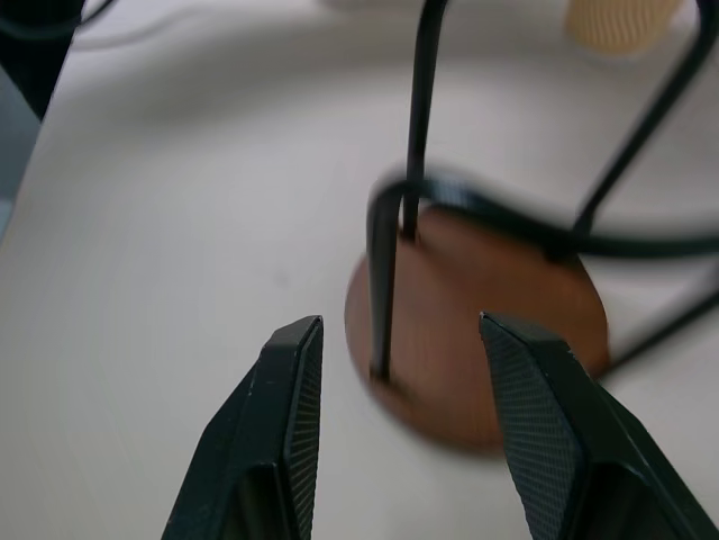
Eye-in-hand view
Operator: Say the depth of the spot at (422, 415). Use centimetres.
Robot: 15.7
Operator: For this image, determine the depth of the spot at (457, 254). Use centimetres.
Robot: 19.1
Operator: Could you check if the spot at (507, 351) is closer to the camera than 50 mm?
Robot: No.
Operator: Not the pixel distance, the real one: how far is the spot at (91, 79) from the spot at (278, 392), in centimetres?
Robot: 27.1
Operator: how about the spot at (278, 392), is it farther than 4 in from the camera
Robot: No.
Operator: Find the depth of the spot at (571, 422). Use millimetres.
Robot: 63
